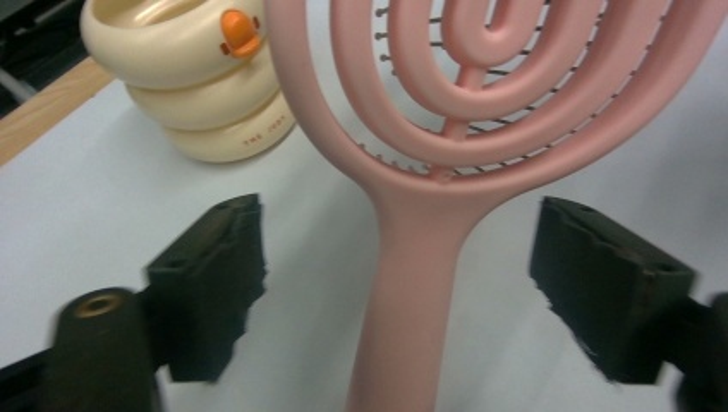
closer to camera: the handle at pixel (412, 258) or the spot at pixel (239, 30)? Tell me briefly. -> The nearer one is the handle.
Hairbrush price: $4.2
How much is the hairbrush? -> $4.2
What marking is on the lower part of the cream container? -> It has small reddish lettering on it.
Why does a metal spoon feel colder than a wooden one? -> Metal conducts heat away from your hand faster than wood does.
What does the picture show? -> A pink hairbrush lies on a pale surface between dark gripper fingers, with a cream ringed container behind it.
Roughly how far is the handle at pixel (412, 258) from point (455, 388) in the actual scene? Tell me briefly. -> Close to 99 millimetres.
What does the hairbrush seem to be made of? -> Smooth plastic
